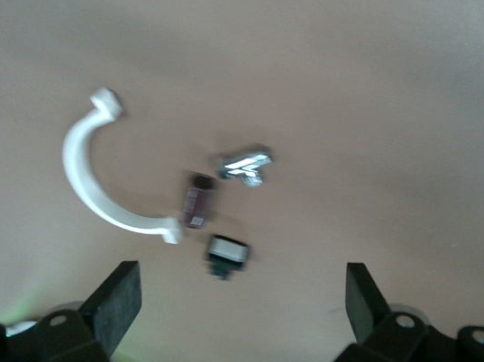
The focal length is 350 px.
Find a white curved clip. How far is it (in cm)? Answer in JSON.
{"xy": [79, 171], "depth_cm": 41.5}
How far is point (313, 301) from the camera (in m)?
0.484
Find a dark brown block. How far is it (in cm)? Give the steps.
Pixel: (196, 201)
Opposite edges: (192, 226), (204, 175)
Span in the image = √((204 − 192)² + (226 − 175)²) = 52 px
True span ≈ 6.4 cm
Distance from the camera = focal length × true span ÷ span in the image = 350 × 6.4 ÷ 52 = 43.1 cm
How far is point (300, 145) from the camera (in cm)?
37.8
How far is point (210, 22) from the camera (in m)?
0.332
